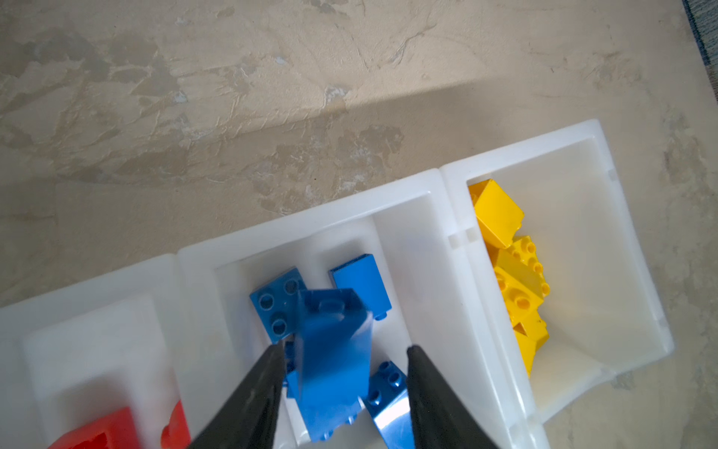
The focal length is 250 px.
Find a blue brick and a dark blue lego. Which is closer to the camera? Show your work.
Blue brick: at (333, 339), depth ~ 13.1 cm
Dark blue lego: at (355, 275), depth ~ 17.0 cm
Compare the depths: 13.1 < 17.0
Closer: blue brick
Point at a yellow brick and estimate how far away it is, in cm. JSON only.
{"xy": [499, 216], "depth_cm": 18.5}
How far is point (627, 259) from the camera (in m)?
0.156
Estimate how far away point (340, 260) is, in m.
0.185
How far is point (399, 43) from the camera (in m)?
0.223
